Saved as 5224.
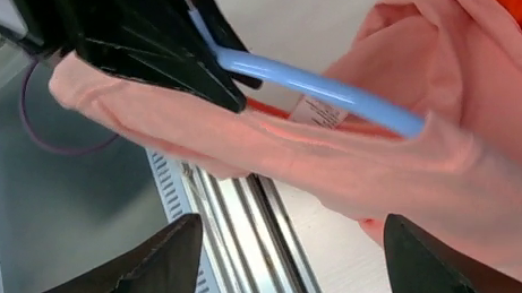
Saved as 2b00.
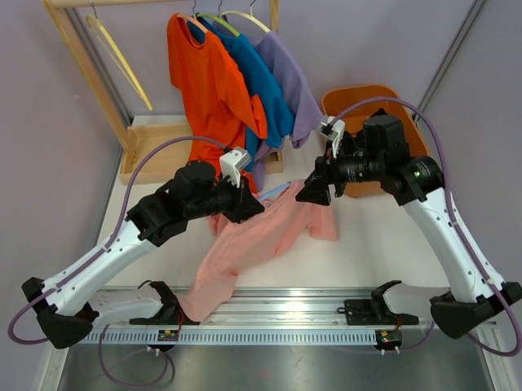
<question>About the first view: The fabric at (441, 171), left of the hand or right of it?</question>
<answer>Right.</answer>
